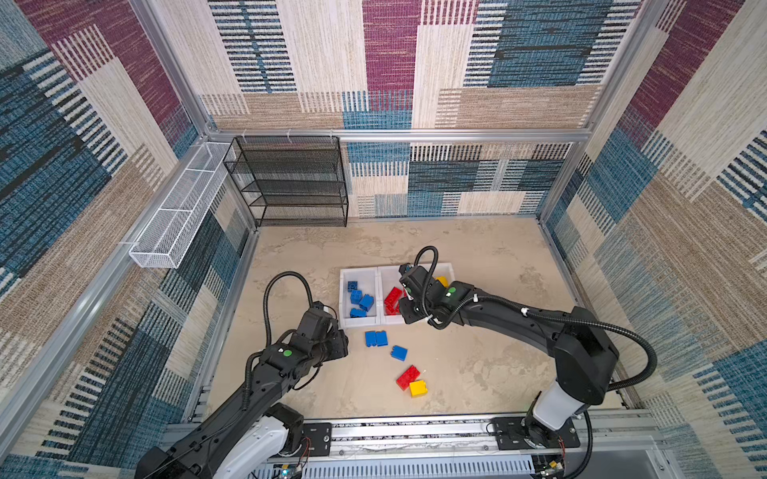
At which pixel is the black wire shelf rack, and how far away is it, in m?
(285, 181), 1.114 m
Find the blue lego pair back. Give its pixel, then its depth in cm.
(376, 339), 89.7 cm
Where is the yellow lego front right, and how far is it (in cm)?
(418, 387), 80.6 cm
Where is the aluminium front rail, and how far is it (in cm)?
(629, 438), 75.5 cm
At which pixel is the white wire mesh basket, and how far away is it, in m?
(171, 231), 0.738 m
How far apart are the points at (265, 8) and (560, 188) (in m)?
1.079
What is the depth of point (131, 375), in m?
0.675
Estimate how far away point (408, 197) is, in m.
1.194
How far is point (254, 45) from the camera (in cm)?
76.9
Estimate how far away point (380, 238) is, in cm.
117.2
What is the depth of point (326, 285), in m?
1.036
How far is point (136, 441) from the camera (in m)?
0.680
